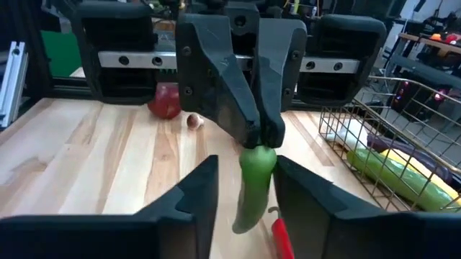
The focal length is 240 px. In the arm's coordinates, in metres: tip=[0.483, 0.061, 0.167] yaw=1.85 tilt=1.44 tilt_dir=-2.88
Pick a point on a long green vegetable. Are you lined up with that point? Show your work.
Long green vegetable: pixel (254, 180)
Where the gripper would land if lowered vertically: (251, 167)
Offset right in the picture ~ -0.001 m
Offset up in the picture ~ -0.013 m
Picture right, in the arm's axes = (cos(yaw), sin(yaw)) = (cos(1.85), sin(1.85)) = (-0.276, 0.961)
Picture up, in the arm's axes = (-sin(yaw), cos(yaw)) = (-0.961, -0.276)
Move = offset right * picture right + offset up * picture up = -0.001 * (-0.276, 0.961) + (-0.013) * (-0.961, -0.276) = (0.013, 0.003) m
Goal = tip + move = (0.483, 0.061) + (0.013, 0.003) = (0.496, 0.064) m
Distance to move = sqrt(0.013**2 + 0.003**2) = 0.013 m
Lined up (within 0.02 m)? 0.013 < 0.02, so yes
